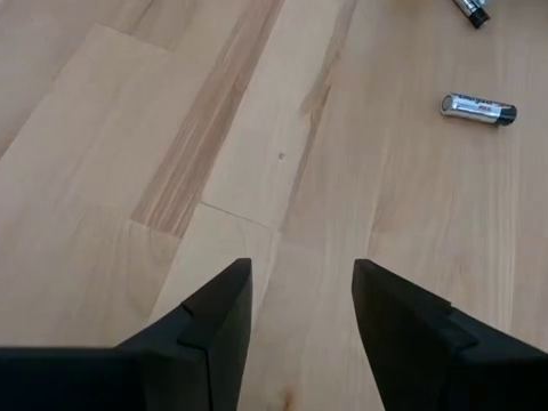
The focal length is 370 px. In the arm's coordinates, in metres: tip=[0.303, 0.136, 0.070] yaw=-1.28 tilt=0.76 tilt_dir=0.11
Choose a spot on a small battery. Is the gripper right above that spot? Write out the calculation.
Small battery: pixel (462, 106)
Where the gripper would land: (263, 304)
Gap right in the image ≈ 0.130 m
Gap up in the image ≈ 0.129 m
Image right, in the arm's axes = (cos(yaw), sin(yaw)) = (cos(-1.28), sin(-1.28)) = (0.287, -0.958)
Image up, in the arm's axes = (-sin(yaw), cos(yaw)) = (0.958, 0.287)
Move = gap right × image right + gap up × image up = 0.130 × (0.287, -0.958) + 0.129 × (0.958, 0.287) = (0.161, -0.088) m
Goal = tip + move = (0.303, 0.136) + (0.161, -0.088) = (0.464, 0.048) m
Distance to move = √(0.161² + (-0.088)²) = 0.183 m
Lined up (within 0.02 m)? 0.183 ≥ 0.02, so no
